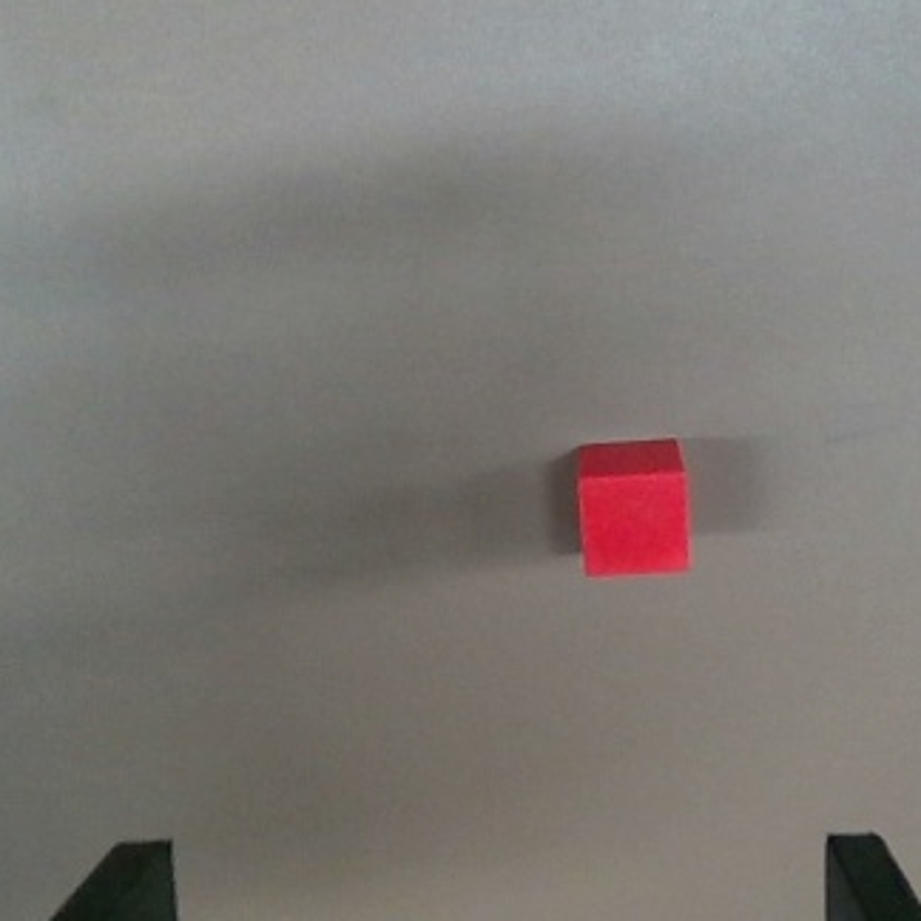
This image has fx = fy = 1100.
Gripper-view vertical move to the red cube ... Up
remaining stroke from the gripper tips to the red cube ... 19.9 cm
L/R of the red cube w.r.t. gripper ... Right
